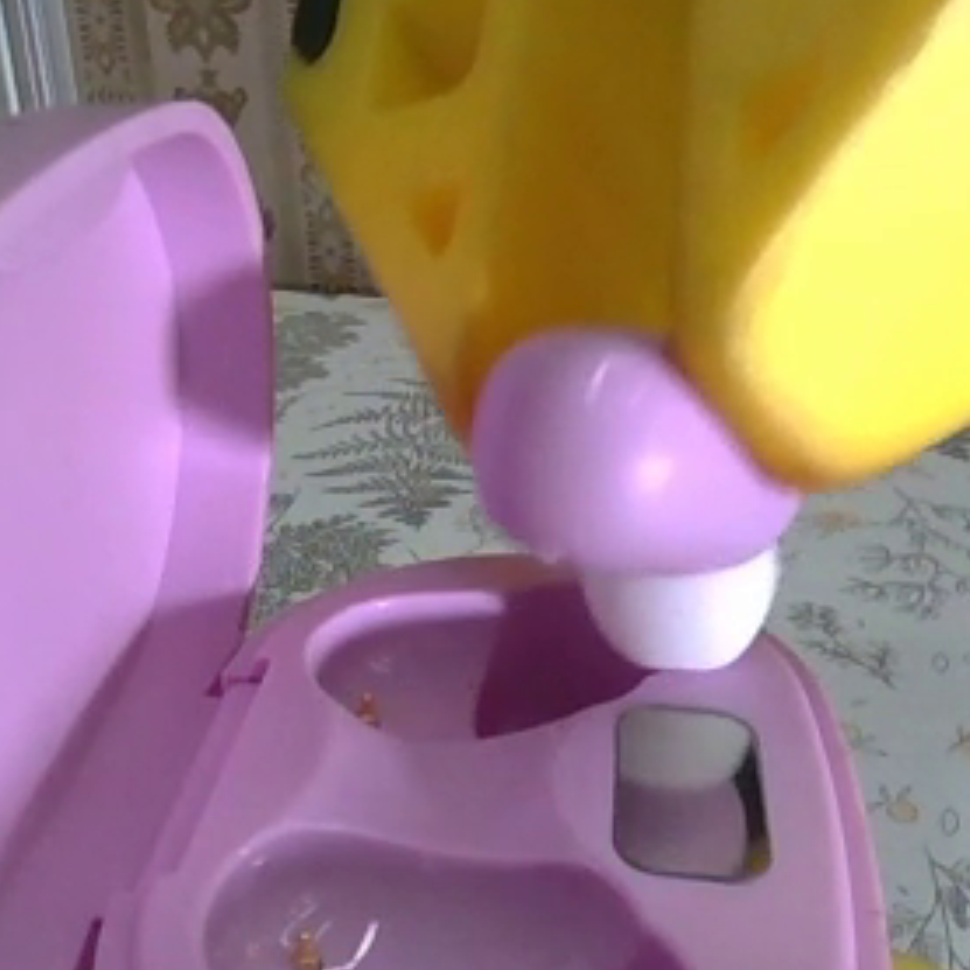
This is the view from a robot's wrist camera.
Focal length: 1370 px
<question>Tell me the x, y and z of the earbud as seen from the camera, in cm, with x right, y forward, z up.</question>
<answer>0.7, 7.1, 0.3</answer>
